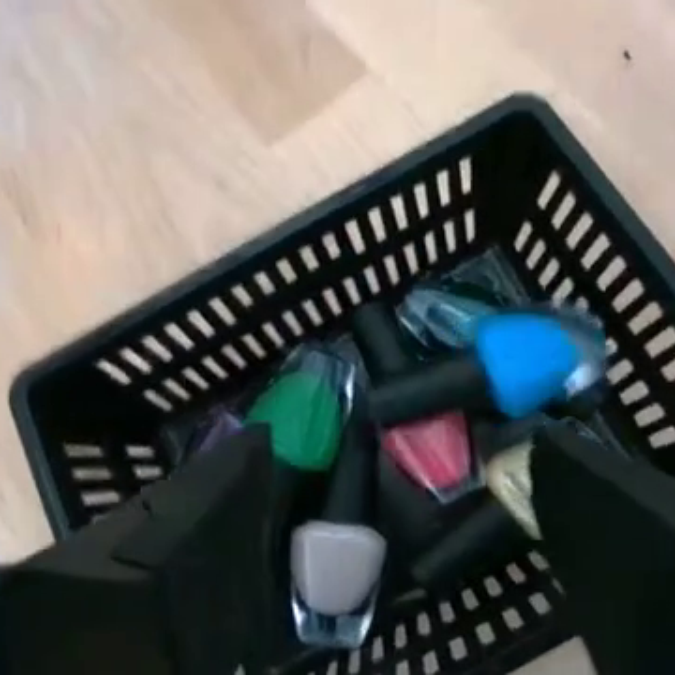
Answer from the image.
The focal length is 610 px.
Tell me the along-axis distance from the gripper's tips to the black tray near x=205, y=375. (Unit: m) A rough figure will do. 0.07 m.
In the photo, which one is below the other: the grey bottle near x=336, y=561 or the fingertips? The grey bottle near x=336, y=561.
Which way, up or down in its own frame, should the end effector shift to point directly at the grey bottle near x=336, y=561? Down.
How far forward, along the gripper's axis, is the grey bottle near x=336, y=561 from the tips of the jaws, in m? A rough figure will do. 0.04 m.
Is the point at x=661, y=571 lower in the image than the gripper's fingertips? Yes.
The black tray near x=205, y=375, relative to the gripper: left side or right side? Left.
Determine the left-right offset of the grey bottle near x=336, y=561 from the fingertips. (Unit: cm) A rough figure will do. Left by 1 cm.
